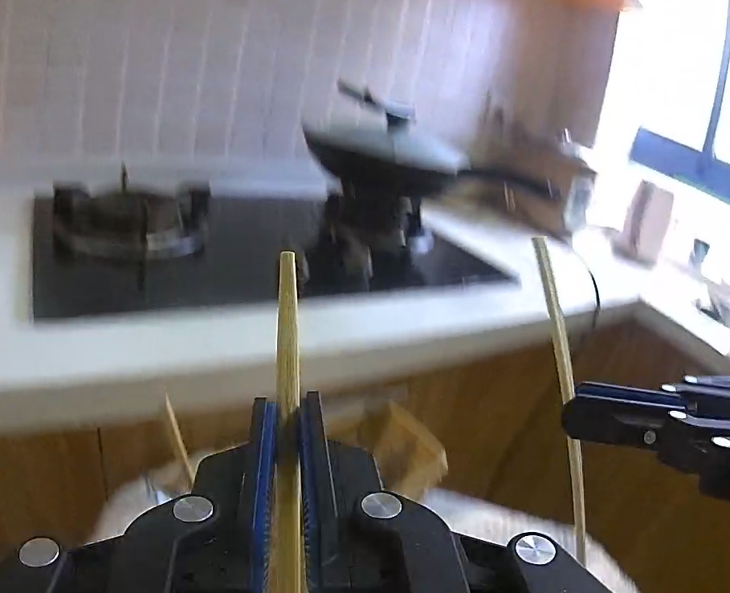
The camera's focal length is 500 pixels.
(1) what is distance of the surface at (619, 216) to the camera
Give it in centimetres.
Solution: Estimated at 162.0 centimetres.
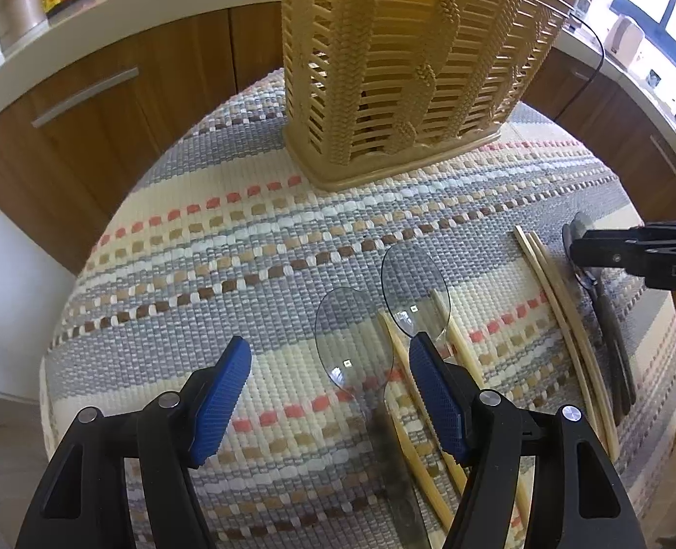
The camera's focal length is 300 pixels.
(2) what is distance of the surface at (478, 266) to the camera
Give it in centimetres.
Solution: Estimated at 16.8 centimetres.
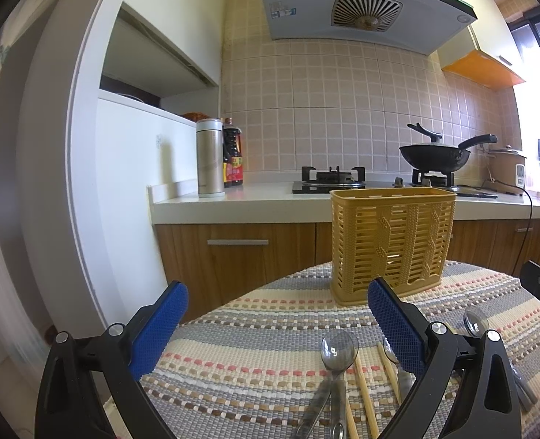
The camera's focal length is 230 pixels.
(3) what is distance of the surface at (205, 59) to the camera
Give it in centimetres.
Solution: Estimated at 76.1 centimetres.
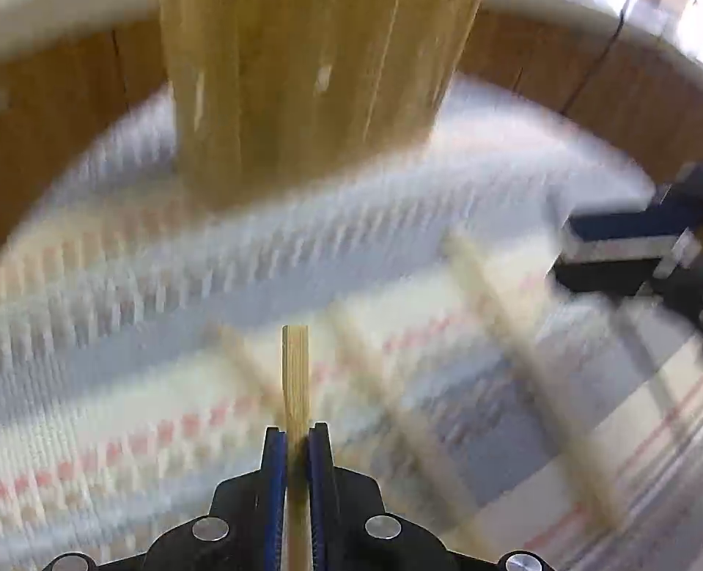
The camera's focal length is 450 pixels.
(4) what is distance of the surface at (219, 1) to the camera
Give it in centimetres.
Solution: Estimated at 15.5 centimetres.
